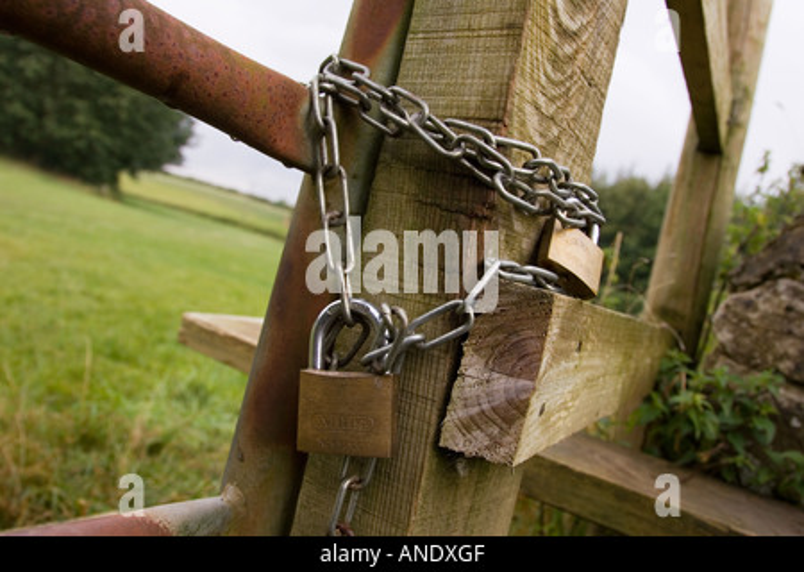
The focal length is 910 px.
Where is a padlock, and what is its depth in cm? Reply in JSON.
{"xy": [345, 394], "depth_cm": 46.8}
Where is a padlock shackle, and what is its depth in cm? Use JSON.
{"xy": [338, 324], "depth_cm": 49.0}
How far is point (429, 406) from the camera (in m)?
0.488
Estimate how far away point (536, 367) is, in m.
0.468
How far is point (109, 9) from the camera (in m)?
0.409
